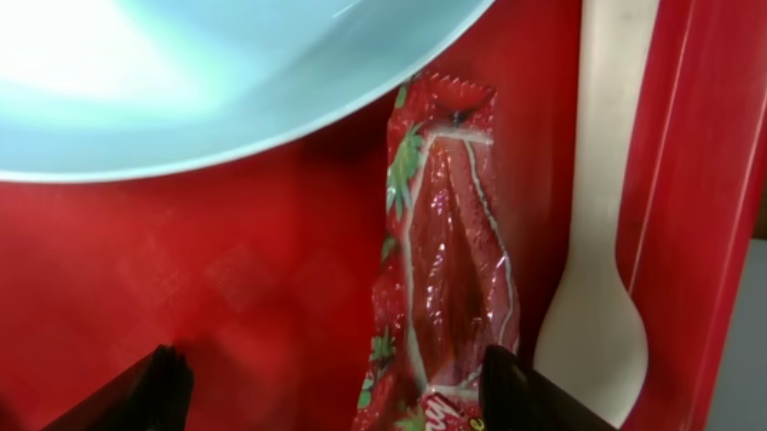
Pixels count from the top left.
[request] Which way would you flick the white spoon at 593,348, right or left from the camera's view, to widen its gap to the red snack wrapper at 443,290?
[reply] right
[request] Looking at this photo's reflection in a mirror, which side of the picture is the red serving tray at 43,277 on, left or right?
[reply] right
[request] Which direction, as seen by the camera, would carry the white spoon at 593,348 away from the red snack wrapper at 443,290 rather than toward it: right or left?
[reply] right
